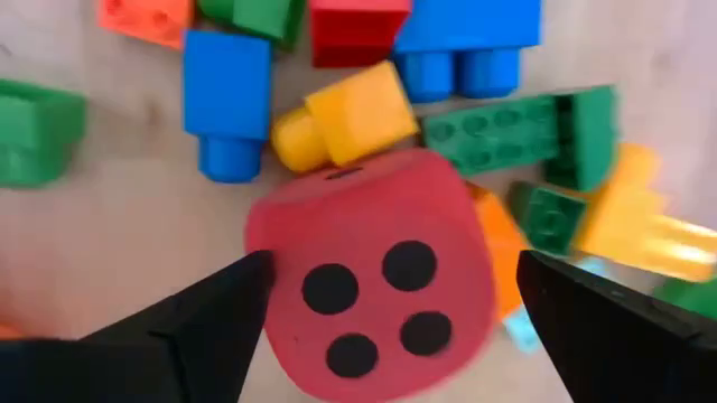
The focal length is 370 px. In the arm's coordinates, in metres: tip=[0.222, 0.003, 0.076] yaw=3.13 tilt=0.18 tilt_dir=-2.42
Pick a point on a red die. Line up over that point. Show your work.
Red die: at (375, 274)
Going straight down, the gripper lands at: (395, 267)
Offset right in the picture ~ -0.006 m
Offset up in the picture ~ -0.001 m
Picture right, in the arm's axes = (cos(yaw), sin(yaw)) = (cos(3.13), sin(3.13)) = (-1.000, 0.012)
Picture up, in the arm's axes = (-sin(yaw), cos(yaw)) = (-0.012, -1.000)
Move = offset right * picture right + offset up * picture up = -0.006 * (-1.000, 0.012) + (-0.001) * (-0.012, -1.000) = (0.006, 0.001) m
Goal = tip + move = (0.222, 0.003) + (0.006, 0.001) = (0.228, 0.004) m
Length of the move = sqrt(0.006**2 + 0.001**2) = 0.006 m
Lined up already (within 0.02 m)? 0.006 < 0.02, so yes
